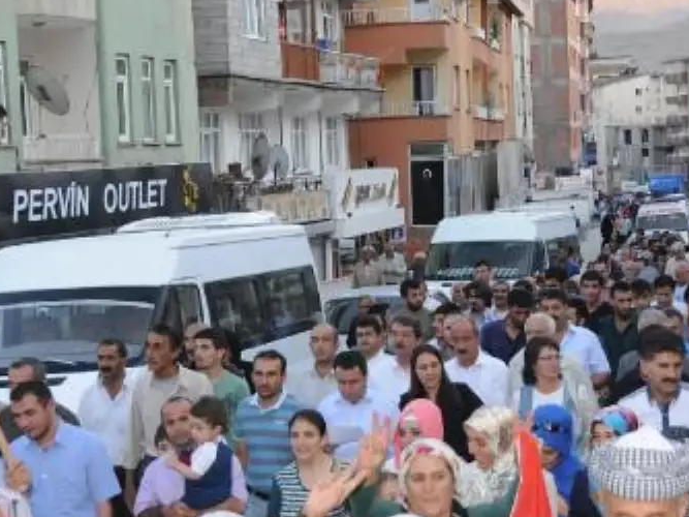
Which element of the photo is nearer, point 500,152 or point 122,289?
point 122,289

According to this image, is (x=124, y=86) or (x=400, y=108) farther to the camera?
(x=400, y=108)

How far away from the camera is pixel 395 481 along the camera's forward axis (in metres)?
6.09

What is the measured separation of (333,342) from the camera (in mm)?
11240

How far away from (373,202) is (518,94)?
34.3 m

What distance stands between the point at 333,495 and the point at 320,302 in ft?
35.2

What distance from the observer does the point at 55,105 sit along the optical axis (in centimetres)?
2529

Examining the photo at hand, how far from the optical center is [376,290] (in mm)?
20908

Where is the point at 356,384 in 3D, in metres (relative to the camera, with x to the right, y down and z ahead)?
(0.08, 0.80, 9.07)

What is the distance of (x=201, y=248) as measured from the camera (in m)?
13.1

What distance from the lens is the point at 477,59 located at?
5325 cm

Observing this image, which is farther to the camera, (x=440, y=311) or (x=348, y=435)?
(x=440, y=311)

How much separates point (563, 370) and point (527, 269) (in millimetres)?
14084

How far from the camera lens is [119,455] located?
31.3ft

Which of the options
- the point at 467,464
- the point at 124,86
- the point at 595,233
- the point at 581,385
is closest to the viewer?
the point at 467,464

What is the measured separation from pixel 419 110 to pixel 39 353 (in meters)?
35.8

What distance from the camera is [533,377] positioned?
8.60 meters

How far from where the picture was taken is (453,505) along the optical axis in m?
5.71

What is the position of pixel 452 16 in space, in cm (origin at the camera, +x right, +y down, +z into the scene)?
(363, -810, 4718)

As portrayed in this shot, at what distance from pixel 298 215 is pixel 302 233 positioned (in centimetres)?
1586

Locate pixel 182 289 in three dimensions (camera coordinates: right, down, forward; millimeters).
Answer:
(-1437, 270, 12604)

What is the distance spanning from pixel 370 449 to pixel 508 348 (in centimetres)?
686

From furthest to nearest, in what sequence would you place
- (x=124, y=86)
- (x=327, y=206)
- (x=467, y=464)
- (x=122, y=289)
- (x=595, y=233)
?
(x=595, y=233) > (x=327, y=206) > (x=124, y=86) > (x=122, y=289) > (x=467, y=464)
